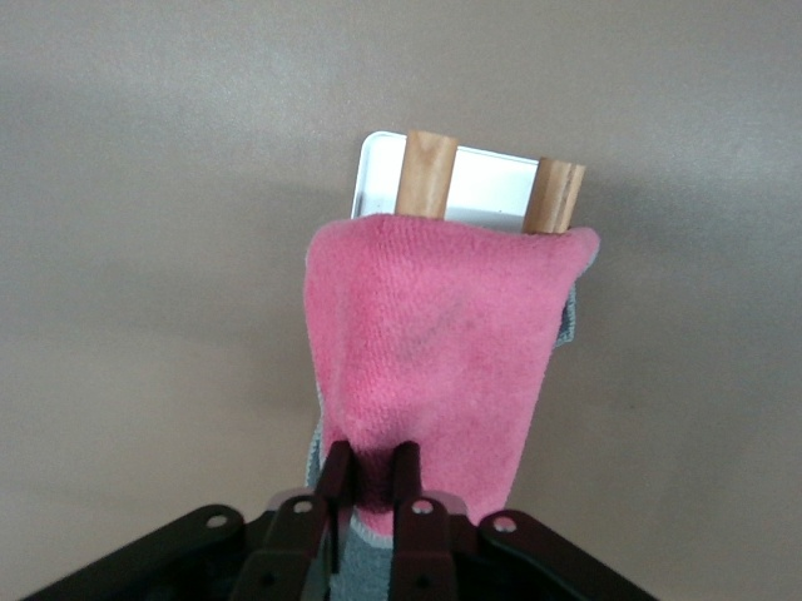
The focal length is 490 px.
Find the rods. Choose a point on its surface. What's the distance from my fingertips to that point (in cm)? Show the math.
Where the fingertips would meet: at (374, 489), depth ≈ 16.4 cm
Rods: at (429, 169), depth ≈ 13.3 cm
Ahead = object depth - fingertip depth = 13.3 - 16.4 = -3.1 cm
Right of the fingertips ≈ 1.7 cm
Down from the fingertips ≈ -10.0 cm
Straight-line distance = √(ahead² + right² + down²) = √((-3.1)² + 1.7² + (-10.0)²) = 10.6 cm
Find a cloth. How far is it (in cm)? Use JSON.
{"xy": [437, 338], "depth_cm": 14.6}
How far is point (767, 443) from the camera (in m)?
0.294
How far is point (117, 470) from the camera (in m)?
0.327
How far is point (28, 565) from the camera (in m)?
0.357
